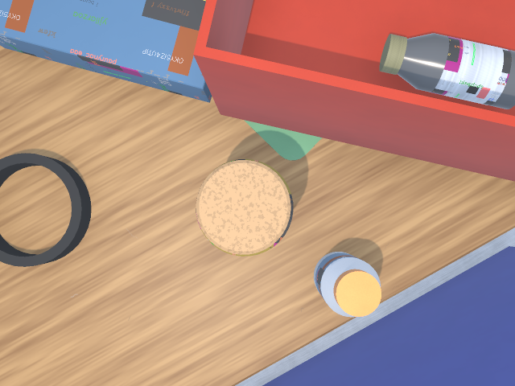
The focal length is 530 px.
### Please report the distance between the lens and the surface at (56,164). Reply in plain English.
The camera is separated from the surface at (56,164) by 42.7 cm.

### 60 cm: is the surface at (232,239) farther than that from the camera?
no

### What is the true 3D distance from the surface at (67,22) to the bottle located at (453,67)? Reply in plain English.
Measured in 3D, the distance from the surface at (67,22) to the bottle located at (453,67) is 29.8 cm.

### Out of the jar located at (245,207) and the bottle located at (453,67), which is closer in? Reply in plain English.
Of the jar located at (245,207) and the bottle located at (453,67), the lower depth value goes to the jar.

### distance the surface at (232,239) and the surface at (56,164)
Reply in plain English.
The surface at (56,164) lies at a distance from the surface at (232,239) of about 19.6 cm.

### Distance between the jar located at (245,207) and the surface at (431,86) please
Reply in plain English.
In the real scene, the jar located at (245,207) and the surface at (431,86) are separated by 20.1 cm, point to point.

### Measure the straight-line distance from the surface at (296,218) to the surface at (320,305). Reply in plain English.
Going straight from the surface at (296,218) to the surface at (320,305) covers 7.6 cm.

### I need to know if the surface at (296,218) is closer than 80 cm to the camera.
yes

